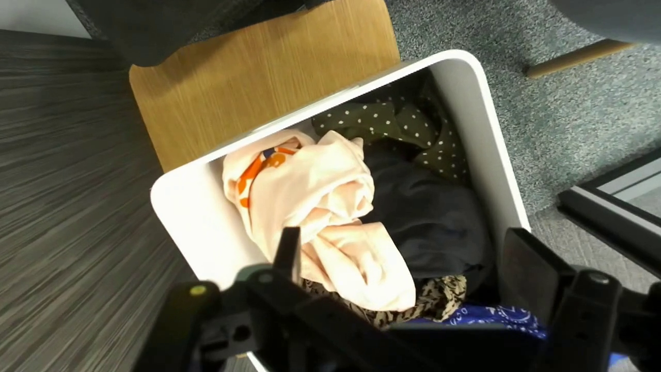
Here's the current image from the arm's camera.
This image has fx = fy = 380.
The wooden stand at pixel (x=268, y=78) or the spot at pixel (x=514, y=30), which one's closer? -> Closer: the wooden stand at pixel (x=268, y=78)
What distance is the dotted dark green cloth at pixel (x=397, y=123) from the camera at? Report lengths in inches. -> The camera is 15.0 inches from the dotted dark green cloth at pixel (x=397, y=123).
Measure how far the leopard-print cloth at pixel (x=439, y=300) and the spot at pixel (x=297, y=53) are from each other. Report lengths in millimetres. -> I get 325 millimetres.
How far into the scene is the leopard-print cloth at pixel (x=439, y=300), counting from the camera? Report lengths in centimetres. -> Somewhere near 43.4 centimetres.
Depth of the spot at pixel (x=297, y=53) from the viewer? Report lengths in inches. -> Maybe 17.0 inches.
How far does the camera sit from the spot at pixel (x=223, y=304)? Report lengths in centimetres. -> Estimated at 11.0 centimetres.
